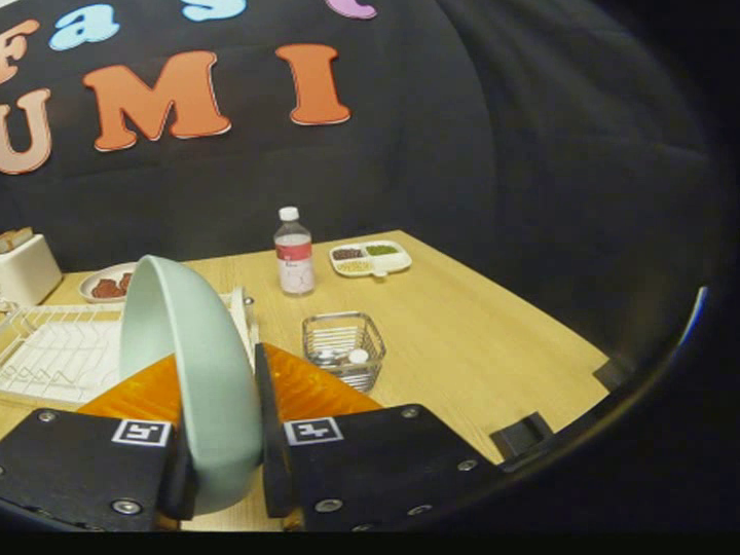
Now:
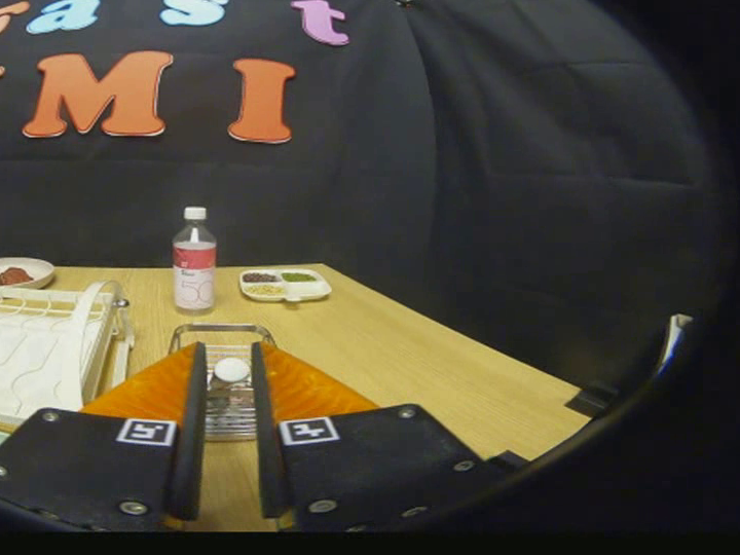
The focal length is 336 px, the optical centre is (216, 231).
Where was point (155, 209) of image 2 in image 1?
[242, 200]
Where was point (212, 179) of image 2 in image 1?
[287, 165]
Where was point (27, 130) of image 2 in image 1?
[98, 144]
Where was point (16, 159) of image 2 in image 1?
[96, 173]
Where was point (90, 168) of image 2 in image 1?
[170, 171]
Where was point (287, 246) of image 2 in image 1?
[368, 220]
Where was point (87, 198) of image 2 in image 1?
[176, 201]
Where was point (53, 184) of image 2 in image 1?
[140, 193]
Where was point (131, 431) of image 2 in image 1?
on the gripper
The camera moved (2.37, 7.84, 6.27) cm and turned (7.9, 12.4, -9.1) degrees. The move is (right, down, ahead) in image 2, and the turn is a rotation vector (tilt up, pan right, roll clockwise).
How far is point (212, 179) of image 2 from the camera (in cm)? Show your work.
Same point in image 1: (287, 165)
Lens distortion: too large to triangulate
Depth ≈ 73.9 cm
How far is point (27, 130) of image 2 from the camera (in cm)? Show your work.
Same point in image 1: (98, 144)
Lens distortion: too large to triangulate
Depth ≈ 65.2 cm
